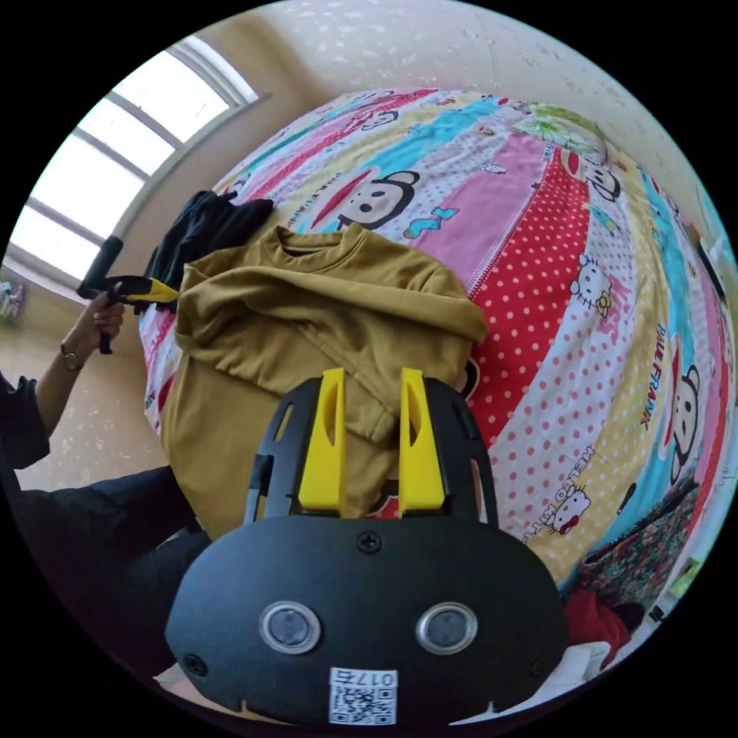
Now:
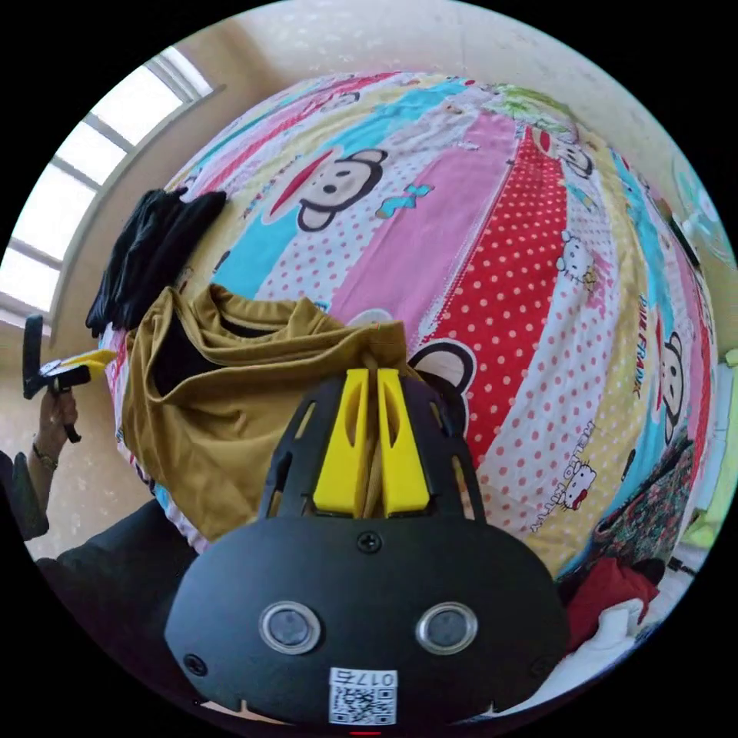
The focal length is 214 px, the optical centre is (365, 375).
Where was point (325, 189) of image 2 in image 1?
[361, 208]
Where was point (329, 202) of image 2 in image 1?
[364, 220]
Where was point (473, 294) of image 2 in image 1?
[483, 311]
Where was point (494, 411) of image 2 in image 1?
[492, 422]
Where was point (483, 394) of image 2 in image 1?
[483, 404]
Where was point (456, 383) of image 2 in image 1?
[459, 390]
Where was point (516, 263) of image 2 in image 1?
[529, 284]
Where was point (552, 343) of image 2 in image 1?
[557, 363]
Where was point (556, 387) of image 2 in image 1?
[557, 407]
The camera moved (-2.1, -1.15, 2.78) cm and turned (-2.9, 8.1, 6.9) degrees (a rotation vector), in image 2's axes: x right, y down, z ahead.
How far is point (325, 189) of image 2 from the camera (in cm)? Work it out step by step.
Same point in image 1: (361, 208)
Lens distortion: too large to triangulate
Depth ≈ 25.4 cm
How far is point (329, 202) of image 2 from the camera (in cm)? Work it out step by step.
Same point in image 1: (364, 220)
Lens distortion: too large to triangulate
Depth ≈ 25.1 cm
